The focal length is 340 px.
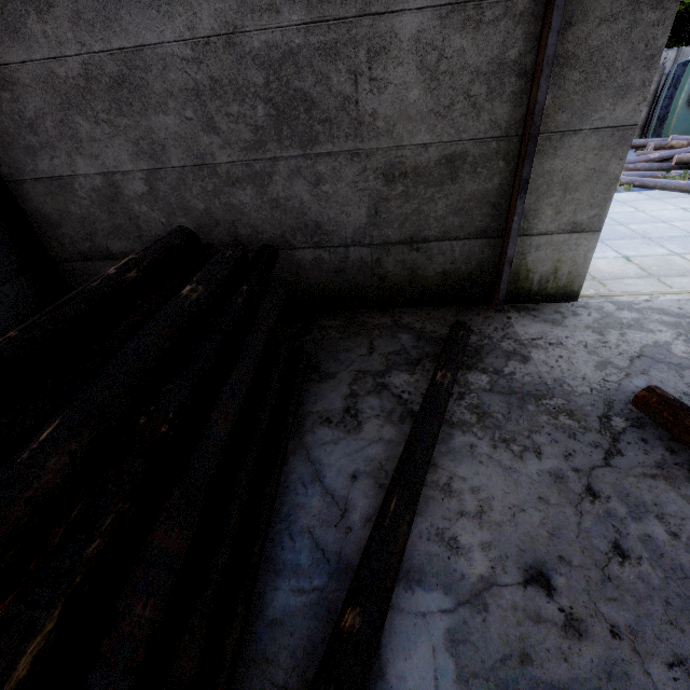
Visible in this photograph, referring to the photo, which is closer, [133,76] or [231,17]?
[231,17]

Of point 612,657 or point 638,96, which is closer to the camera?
point 612,657

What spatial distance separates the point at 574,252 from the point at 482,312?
157 cm

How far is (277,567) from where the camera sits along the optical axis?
9.40 feet

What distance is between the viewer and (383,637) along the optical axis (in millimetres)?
2436

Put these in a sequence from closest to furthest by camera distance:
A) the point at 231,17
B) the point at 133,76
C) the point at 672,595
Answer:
1. the point at 672,595
2. the point at 231,17
3. the point at 133,76

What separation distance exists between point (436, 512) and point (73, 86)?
22.2ft

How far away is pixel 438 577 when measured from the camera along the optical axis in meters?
2.71

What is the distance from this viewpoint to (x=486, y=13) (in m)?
3.85

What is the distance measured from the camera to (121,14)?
162 inches

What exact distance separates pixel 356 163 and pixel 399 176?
63 centimetres

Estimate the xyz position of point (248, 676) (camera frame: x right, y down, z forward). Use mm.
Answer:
(-652, 2241, 2332)

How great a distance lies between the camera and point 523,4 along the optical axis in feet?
12.4

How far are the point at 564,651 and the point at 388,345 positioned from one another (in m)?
3.67

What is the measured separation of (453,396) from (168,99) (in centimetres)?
535

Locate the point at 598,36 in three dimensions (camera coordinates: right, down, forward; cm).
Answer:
(285, -347, 388)

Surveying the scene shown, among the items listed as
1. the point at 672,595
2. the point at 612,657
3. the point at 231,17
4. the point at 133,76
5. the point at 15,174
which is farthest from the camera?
the point at 15,174

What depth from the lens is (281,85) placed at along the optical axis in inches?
172

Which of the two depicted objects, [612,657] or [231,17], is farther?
[231,17]

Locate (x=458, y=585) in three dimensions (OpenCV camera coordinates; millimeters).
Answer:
(873, 1850, 2648)

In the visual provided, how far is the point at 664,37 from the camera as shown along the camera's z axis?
3.84 metres

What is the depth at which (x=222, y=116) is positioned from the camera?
4633 mm

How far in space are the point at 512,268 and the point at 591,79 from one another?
7.95ft
